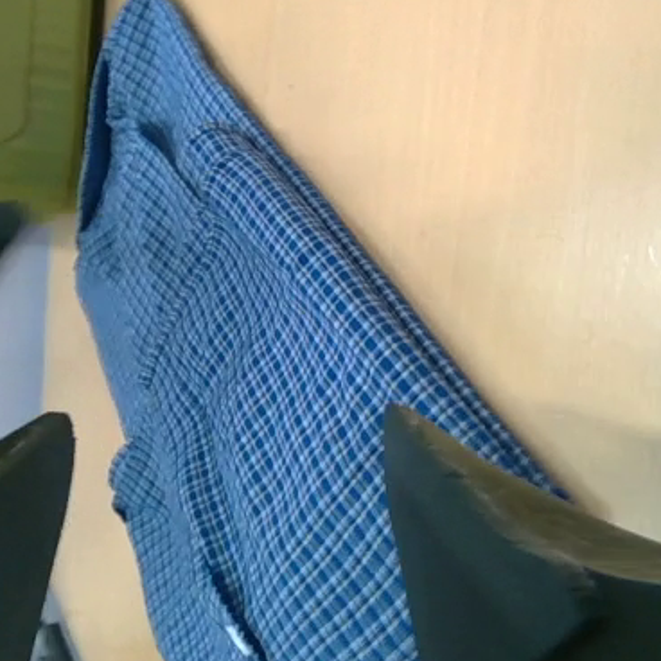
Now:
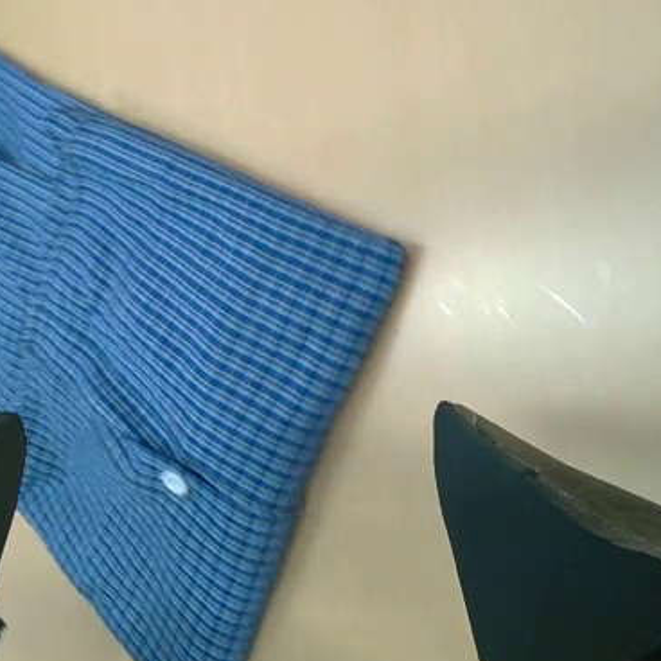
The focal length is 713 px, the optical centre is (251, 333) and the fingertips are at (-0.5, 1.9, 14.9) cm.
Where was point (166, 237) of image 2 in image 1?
[283, 341]
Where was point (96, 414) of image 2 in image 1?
[184, 507]
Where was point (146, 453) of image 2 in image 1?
[216, 592]
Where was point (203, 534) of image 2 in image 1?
out of view
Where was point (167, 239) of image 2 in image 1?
[284, 345]
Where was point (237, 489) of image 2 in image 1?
out of view
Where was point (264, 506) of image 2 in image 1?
out of view
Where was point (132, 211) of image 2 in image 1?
[260, 284]
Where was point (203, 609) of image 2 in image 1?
out of view
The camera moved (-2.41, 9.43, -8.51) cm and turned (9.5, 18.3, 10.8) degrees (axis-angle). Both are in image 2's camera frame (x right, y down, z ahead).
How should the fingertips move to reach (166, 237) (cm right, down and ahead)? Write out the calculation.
Same point in image 1: (283, 341)
Lens distortion: small
Corrected for the turn = (283, 341) rotated by (-9.5, -18.3, -10.8) degrees = (62, 479)
Shift in y = 479 - 237 = 242 px
Pixels from centre = 479 - 333 = 146 px
Depth = (focal length * move down - pixels from centre * move ahead) / shift = (713 * 9.43 - 146 * (-8.51)) / 242 = (6723.59 - (-1242.46)) / 242 = 7966.05 / 242 = 32.9 cm
Right of the camera = (x - centre x) * depth / focal length = (166 - 251) * 32.9 / 713 = -3.9 cm
Down from the camera = (y - centre y) * depth / focal length = (237 - 333) * 32.9 / 713 = -4.4 cm
Offset = (right, down, depth) - fingertips = (-3.9, -4.4, 32.9) - (-0.5, 1.9, 14.9) = (-3.4, -6.3, 18.0) cm
Between the fingers? no
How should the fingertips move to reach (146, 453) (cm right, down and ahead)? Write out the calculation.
Same point in image 1: (216, 592)
Lens distortion: small
Corrected for the turn = (216, 592) rotated by (-9.5, -18.3, -10.8) degrees = (34, 783)
Shift in y = 783 - 453 = 330 px
Pixels from centre = 783 - 333 = 450 px
Depth = (focal length * move down - pixels from centre * move ahead) / shift = (713 * 9.43 - 450 * (-8.51)) / 330 = (6723.59 - (-3829.5)) / 330 = 10553.09 / 330 = 32.0 cm
Right of the camera = (x - centre x) * depth / focal length = (146 - 251) * 32.0 / 713 = -4.7 cm
Down from the camera = (y - centre y) * depth / focal length = (453 - 333) * 32.0 / 713 = 5.4 cm
Offset = (right, down, depth) - fingertips = (-4.7, 5.4, 32.0) - (-0.5, 1.9, 14.9) = (-4.2, 3.5, 17.1) cm
Between the fingers? no
